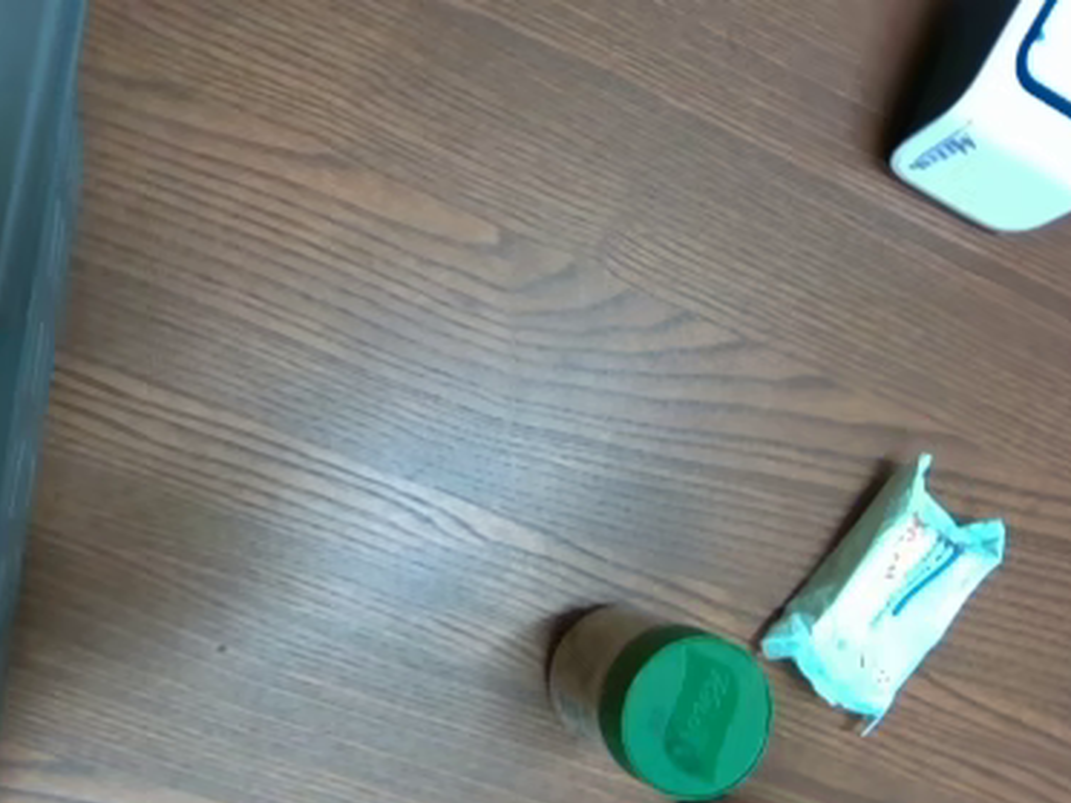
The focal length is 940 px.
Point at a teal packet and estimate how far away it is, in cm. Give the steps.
Position in the image: (873, 608)
Opposite edges: (815, 686), (948, 513)
Size in pixels = sqrt((948 - 815)**2 + (686 - 513)**2) = 218 px
True size ~ 10.4 cm
Depth = focal length * true size / size in pixels = 940 * 10.4 / 218 = 44.8 cm
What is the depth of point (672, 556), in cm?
45.2
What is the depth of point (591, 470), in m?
0.441
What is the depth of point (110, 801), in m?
0.401
